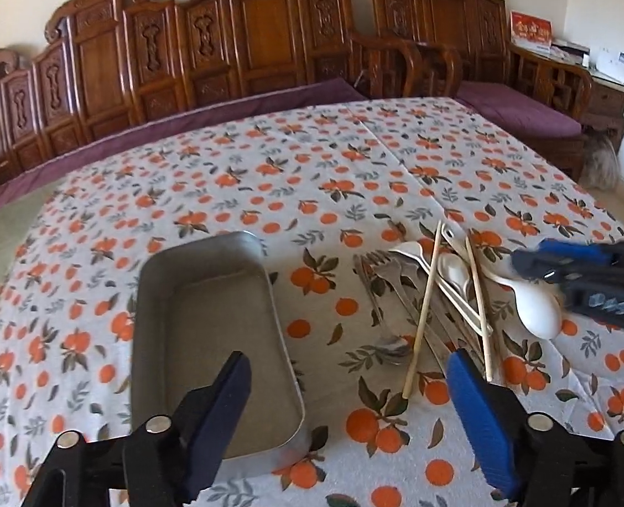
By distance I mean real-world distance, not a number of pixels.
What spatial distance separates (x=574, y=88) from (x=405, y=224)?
1.286 metres

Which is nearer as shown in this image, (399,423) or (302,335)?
(399,423)

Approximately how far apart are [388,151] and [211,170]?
29.6 cm

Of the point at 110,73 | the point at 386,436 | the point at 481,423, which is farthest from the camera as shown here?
the point at 110,73

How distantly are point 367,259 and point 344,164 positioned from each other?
212mm

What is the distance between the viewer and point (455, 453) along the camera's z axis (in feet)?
0.657

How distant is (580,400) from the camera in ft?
0.669

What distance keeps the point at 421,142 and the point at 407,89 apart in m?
0.375

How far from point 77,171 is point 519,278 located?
0.886m

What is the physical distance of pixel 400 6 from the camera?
114.7 centimetres

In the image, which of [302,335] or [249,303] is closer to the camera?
[302,335]

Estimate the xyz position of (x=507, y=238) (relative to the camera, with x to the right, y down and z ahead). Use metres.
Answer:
(0.233, -0.020, 0.361)

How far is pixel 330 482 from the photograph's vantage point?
19.7 cm

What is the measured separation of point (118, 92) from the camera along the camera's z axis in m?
1.115

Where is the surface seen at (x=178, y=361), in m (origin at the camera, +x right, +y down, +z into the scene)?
(-0.122, 0.094, 0.279)

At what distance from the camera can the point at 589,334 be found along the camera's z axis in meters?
0.249

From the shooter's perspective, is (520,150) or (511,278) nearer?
(511,278)

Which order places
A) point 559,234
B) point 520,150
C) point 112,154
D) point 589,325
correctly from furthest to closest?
point 112,154 → point 520,150 → point 559,234 → point 589,325

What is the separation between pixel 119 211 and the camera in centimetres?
48.5

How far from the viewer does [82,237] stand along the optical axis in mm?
447

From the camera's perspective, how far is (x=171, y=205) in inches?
18.67

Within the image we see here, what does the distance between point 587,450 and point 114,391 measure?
0.337 meters

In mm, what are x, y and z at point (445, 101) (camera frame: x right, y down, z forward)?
(325, -389, 748)
